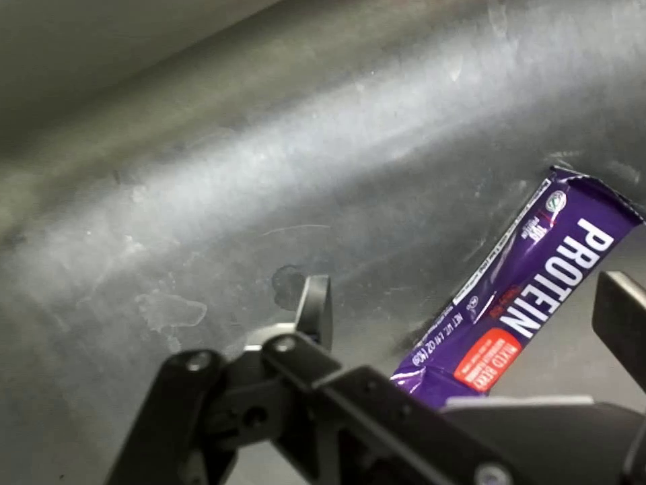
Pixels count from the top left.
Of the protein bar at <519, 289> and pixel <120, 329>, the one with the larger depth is pixel <120, 329>.
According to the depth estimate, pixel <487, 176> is 21 cm from the camera.
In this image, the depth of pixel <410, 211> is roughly 22 cm.
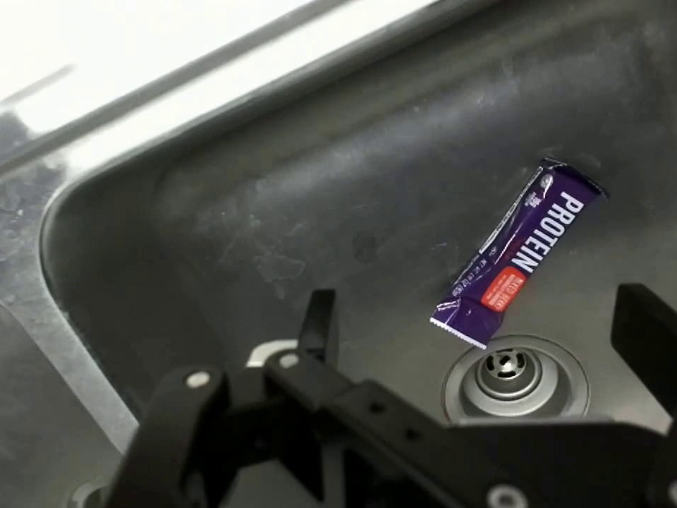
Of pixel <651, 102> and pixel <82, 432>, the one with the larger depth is pixel <82, 432>.
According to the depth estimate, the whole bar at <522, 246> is 33 cm from the camera.
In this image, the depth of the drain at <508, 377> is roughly 41 cm.
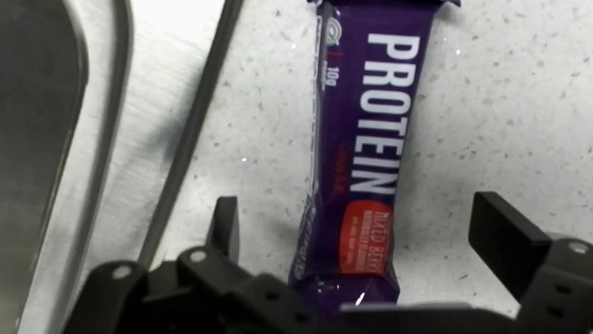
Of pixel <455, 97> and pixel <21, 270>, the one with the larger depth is pixel <21, 270>.
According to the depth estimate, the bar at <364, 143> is 16 cm from the camera.
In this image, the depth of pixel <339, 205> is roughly 17 cm.
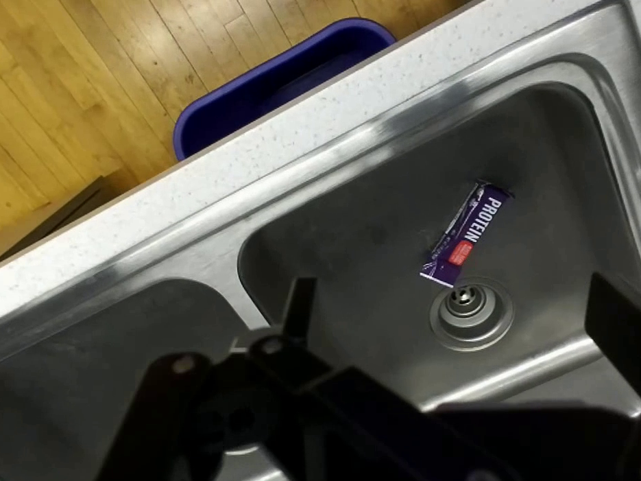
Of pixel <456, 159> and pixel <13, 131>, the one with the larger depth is pixel <13, 131>.
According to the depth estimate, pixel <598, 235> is 54 cm from the camera.
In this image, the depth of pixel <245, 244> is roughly 48 cm.
